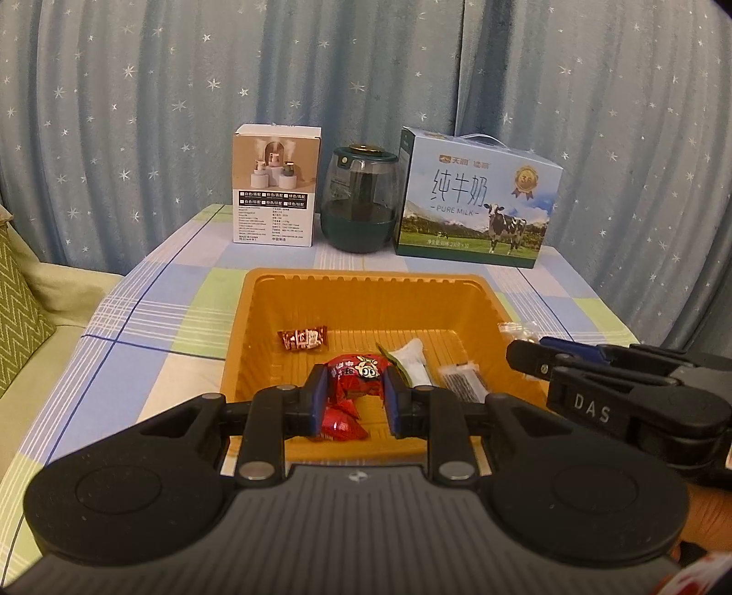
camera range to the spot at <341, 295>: 37 cm.
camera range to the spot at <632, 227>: 81 cm.
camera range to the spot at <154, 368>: 31 cm.
